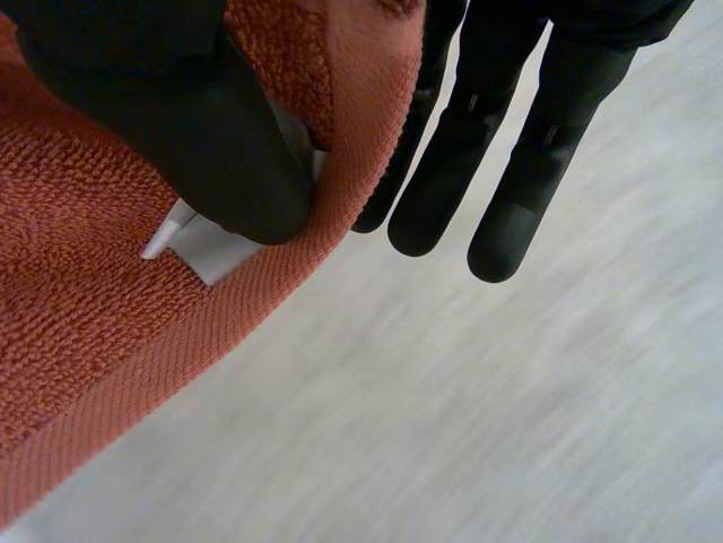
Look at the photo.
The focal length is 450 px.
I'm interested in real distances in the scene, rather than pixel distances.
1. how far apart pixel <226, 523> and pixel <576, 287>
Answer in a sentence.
Pixel <226, 523> and pixel <576, 287> are 51.5 cm apart.
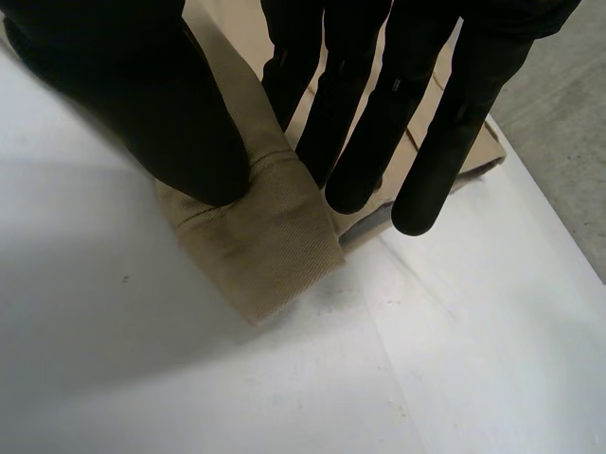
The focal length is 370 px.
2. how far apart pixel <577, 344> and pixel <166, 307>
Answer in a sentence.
Pixel <577, 344> and pixel <166, 307> are 34.7 cm apart.
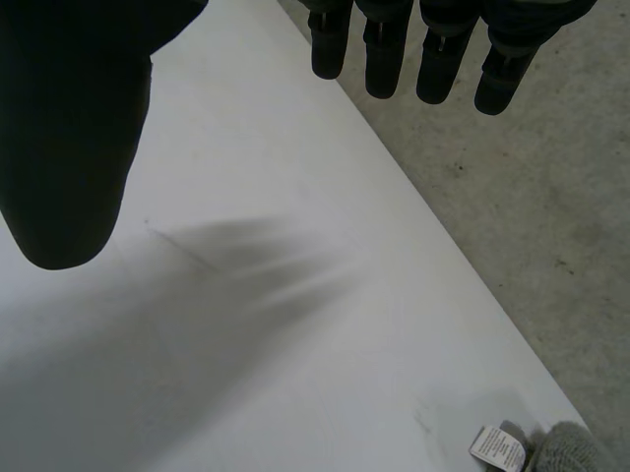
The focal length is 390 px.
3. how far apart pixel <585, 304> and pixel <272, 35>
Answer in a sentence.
Pixel <585, 304> and pixel <272, 35> are 60.7 cm apart.
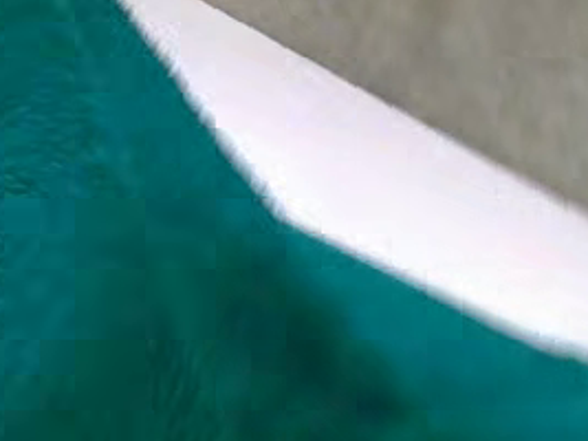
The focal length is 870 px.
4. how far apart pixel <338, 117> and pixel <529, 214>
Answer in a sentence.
Pixel <338, 117> and pixel <529, 214> are 14.7 cm apart.
